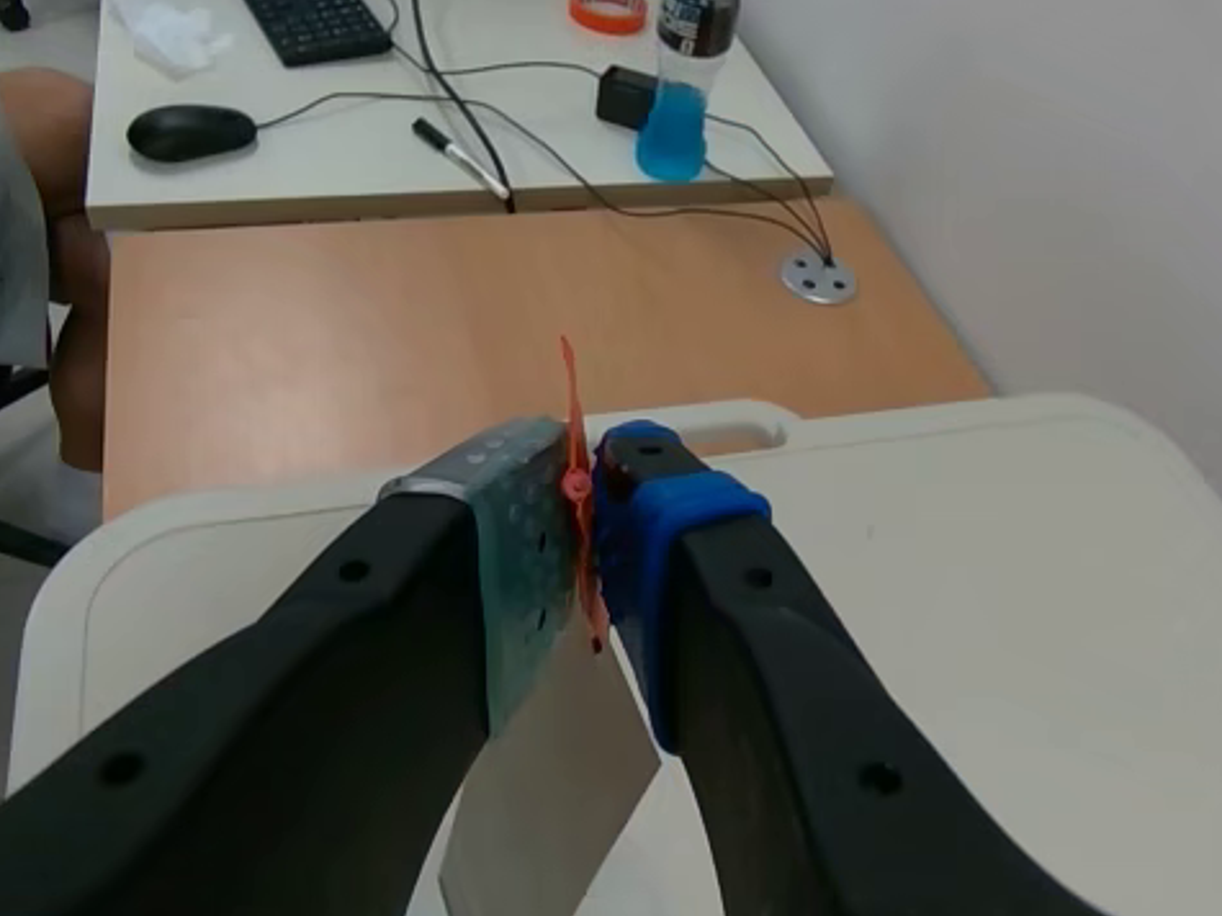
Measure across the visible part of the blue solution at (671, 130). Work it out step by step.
Real size ≈ 9.2 cm
Opposite edges: (671, 83), (671, 181)
Size in pixels = 181 − 83 = 98 px
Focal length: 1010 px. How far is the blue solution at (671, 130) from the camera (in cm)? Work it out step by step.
Depth = focal length × real size ÷ size in pixels = 1010 × 9.2 ÷ 98 = 94.8 cm
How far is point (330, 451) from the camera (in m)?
0.71
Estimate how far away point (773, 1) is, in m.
1.14
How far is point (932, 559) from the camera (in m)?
0.46
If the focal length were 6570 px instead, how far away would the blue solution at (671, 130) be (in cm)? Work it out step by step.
Depth = focal length × real size ÷ size in pixels = 6570 × 9.2 ÷ 98 = 616.8 cm
